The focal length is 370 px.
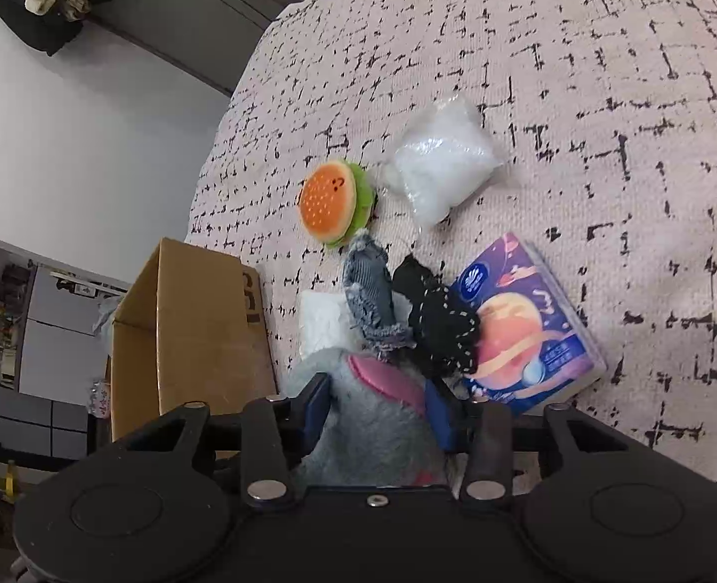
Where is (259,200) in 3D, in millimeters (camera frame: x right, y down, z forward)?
(-101, -92, 361)

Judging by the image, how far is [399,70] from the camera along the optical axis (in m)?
0.263

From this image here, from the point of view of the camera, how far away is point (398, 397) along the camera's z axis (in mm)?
127

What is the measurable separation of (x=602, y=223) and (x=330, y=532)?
15.4cm

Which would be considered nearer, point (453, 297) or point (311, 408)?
point (311, 408)

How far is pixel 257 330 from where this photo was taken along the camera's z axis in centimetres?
28.9

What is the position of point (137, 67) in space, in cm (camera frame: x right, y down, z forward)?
(-92.2, -91.3, 112.1)

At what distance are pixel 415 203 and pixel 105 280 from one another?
1.432 meters

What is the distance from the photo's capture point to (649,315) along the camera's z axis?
0.113 metres

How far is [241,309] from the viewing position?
0.932ft

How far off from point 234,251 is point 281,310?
0.394 ft

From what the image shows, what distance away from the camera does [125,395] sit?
0.309 meters

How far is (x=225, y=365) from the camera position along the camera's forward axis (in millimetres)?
247

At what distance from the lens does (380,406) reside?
0.124m

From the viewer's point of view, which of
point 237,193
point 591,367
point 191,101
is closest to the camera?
point 591,367

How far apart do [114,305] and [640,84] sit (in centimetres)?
169.1

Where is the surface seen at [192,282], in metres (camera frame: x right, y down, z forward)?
(-0.125, -0.007, 0.262)

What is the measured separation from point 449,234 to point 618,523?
6.74 inches

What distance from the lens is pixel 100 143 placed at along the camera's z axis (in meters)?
1.070

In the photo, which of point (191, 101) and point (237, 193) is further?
point (191, 101)

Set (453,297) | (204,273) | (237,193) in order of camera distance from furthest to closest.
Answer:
(237,193) → (204,273) → (453,297)

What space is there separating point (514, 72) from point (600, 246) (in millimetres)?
130

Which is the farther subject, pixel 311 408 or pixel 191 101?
pixel 191 101
